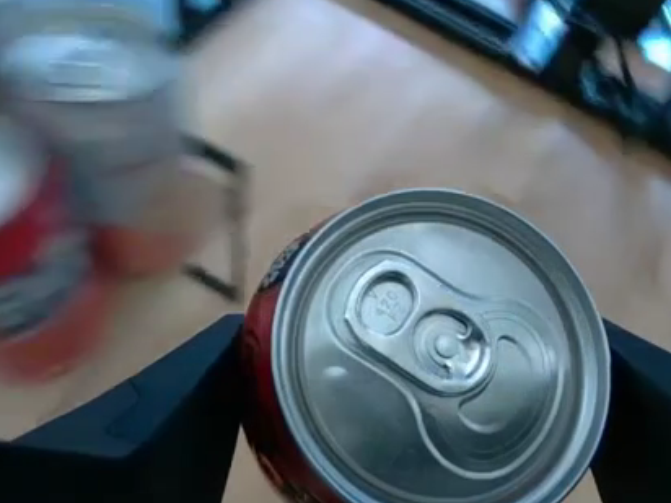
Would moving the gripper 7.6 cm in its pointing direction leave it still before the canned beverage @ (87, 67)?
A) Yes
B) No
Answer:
A
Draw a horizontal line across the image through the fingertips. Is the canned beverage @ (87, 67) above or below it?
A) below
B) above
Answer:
B
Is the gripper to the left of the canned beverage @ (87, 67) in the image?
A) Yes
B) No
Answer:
B
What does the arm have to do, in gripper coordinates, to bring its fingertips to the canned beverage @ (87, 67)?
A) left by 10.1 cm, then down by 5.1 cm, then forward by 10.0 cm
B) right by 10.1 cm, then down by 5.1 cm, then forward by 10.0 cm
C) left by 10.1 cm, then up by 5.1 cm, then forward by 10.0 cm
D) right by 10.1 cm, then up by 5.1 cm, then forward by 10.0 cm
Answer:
C
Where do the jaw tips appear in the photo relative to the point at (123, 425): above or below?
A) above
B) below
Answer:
A
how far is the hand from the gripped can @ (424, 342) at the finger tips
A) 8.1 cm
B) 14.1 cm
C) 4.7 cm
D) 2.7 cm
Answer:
D
